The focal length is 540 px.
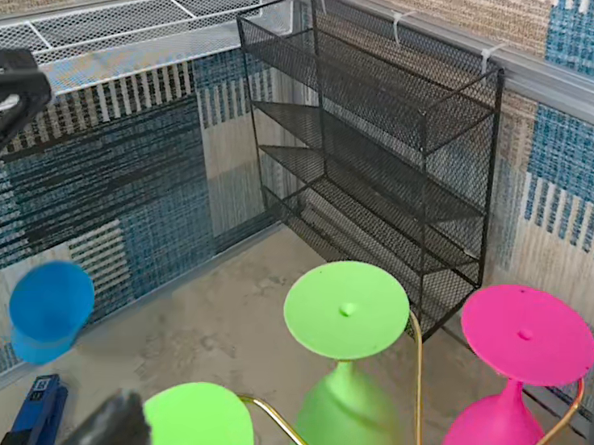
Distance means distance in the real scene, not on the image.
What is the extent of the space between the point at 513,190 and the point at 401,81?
7.29 inches

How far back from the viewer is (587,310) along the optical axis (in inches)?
24.49

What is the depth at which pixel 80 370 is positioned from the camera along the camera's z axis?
774mm

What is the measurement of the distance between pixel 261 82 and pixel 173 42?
21.8 cm

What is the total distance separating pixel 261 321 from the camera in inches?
31.88

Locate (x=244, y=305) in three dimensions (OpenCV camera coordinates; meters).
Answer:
(-0.067, 0.104, 0.833)

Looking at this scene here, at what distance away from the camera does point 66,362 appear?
2.582ft

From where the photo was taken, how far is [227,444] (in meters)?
0.294

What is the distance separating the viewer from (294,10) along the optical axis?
28.64 inches

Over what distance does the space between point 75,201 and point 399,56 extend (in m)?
0.471

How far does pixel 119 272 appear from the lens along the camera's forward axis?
88.8 cm

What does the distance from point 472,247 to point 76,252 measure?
542 mm

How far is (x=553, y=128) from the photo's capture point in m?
0.557

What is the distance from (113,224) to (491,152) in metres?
0.545

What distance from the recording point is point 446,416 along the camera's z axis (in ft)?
2.233

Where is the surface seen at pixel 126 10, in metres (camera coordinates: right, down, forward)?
(-0.209, -0.250, 0.681)

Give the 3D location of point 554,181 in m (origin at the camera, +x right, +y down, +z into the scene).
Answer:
(0.292, -0.043, 0.586)
